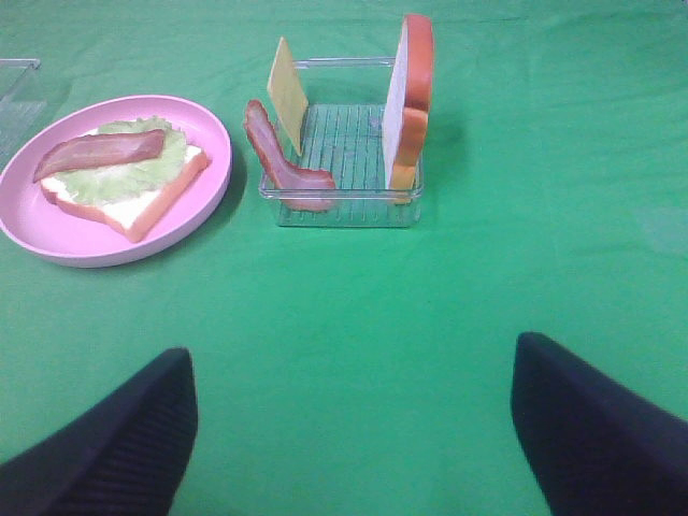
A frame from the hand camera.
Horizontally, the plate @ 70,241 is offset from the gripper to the left.
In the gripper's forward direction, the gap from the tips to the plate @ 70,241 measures 341 mm.
